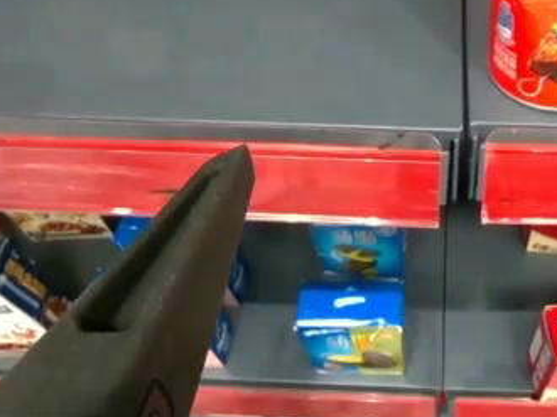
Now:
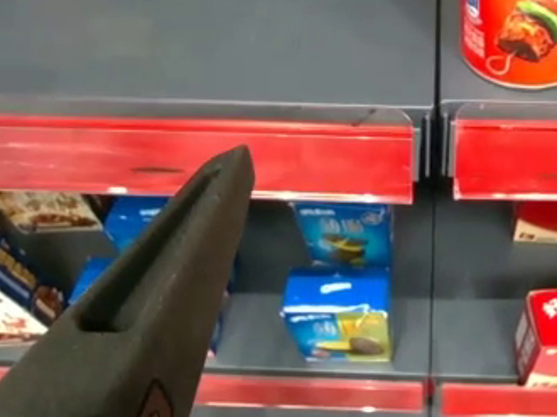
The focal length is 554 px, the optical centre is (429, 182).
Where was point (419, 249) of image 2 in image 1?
[431, 259]
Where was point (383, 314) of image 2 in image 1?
[398, 329]
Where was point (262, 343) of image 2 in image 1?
[275, 356]
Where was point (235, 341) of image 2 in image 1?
[247, 354]
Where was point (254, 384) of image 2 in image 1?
[266, 396]
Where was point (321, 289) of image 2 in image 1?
[334, 303]
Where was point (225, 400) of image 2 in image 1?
[237, 412]
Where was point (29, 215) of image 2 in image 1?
[38, 222]
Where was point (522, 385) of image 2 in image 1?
[536, 400]
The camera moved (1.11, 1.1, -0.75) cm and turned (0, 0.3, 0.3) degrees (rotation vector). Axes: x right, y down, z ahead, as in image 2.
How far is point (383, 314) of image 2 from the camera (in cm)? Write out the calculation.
Same point in image 1: (398, 329)
Lens distortion: small
Without the rotation = (398, 329) rotated by (0, -0.3, -0.3) degrees = (396, 329)
Disparity in y = 329 - 314 = 15 px
Pixels from centre = 329 - 182 = 147 px
Depth = (focal length * move down - pixels from centre * move ahead) / disparity = (554 * 1.1 - 147 * (-0.75)) / 15 = (609.4 - (-110.25)) / 15 = 719.65 / 15 = 48.0 cm
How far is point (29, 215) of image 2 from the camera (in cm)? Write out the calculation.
Same point in image 1: (38, 222)
Lens distortion: small
Without the rotation = (38, 222) rotated by (0, -0.3, -0.3) degrees = (34, 224)
Disparity in y = 224 - 215 = 9 px, too small to triangulate
Estimated depth: about 61.6 cm
